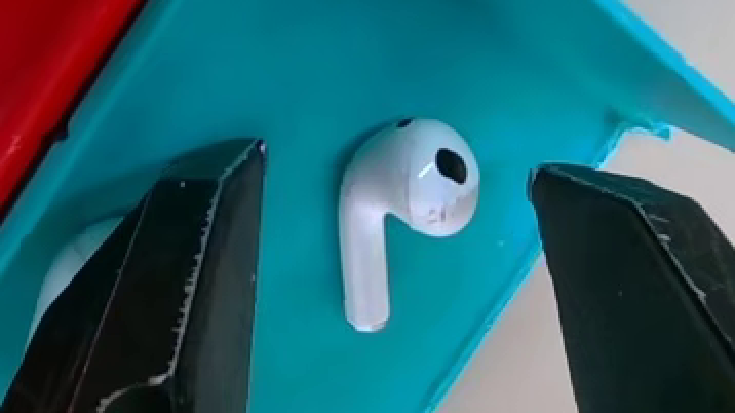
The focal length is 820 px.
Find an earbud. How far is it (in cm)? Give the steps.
Pixel: (391, 208)
Opposite edges: (342, 272), (456, 133)
Apparent size = √((456 − 342)² + (272 − 133)²) = 180 px
Real size ≈ 2.6 cm
Depth = focal length × real size ÷ apparent size = 820 × 2.6 ÷ 180 = 11.8 cm
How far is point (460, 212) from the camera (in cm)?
10.9
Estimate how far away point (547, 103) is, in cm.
12.4
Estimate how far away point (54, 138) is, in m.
0.083
